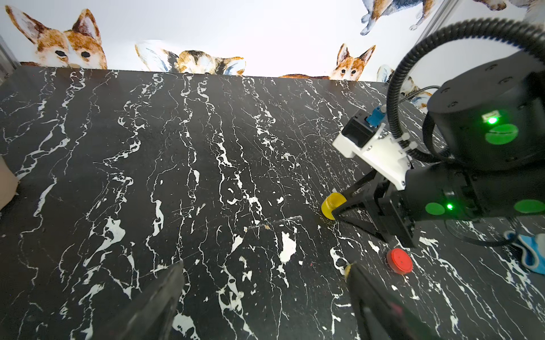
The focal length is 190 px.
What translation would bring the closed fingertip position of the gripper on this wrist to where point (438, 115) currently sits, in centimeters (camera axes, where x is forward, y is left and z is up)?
(5.6, -13.7, 8.8)

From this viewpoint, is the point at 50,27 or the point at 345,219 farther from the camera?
the point at 50,27

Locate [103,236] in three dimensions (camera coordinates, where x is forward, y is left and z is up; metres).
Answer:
(0.240, 0.206, -0.084)

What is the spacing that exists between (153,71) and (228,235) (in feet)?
1.47

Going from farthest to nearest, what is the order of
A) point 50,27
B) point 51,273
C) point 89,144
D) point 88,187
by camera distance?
1. point 50,27
2. point 89,144
3. point 88,187
4. point 51,273

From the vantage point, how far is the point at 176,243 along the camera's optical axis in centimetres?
25.1

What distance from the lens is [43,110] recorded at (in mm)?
339

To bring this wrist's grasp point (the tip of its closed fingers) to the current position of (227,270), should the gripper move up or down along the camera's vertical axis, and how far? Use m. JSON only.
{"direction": "down", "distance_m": 0.075}

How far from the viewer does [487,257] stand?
333mm

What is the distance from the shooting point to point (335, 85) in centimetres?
64.6

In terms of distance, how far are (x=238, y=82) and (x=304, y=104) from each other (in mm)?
193

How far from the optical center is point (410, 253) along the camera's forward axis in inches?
12.23

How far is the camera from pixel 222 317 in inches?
8.47

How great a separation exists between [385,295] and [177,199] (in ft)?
0.92

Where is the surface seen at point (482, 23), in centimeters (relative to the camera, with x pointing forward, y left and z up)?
(11.6, -13.1, 8.1)

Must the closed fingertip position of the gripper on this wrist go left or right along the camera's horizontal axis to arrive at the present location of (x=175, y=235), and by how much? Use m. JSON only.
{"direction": "left", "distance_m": 0.123}

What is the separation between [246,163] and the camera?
356 millimetres

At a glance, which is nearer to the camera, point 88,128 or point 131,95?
point 88,128

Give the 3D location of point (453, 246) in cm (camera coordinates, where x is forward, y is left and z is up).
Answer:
(33.4, -32.8, -13.3)

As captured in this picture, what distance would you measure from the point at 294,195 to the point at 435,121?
0.21 m

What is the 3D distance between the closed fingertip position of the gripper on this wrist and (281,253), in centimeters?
18.8

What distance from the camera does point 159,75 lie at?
47.8 cm

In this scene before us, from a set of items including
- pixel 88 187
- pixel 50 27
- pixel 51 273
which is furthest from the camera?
pixel 50 27

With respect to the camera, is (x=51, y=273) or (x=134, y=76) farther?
(x=134, y=76)

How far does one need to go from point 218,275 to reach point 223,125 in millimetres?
270

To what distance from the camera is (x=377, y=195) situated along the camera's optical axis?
0.22 m

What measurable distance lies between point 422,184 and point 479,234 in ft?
1.01
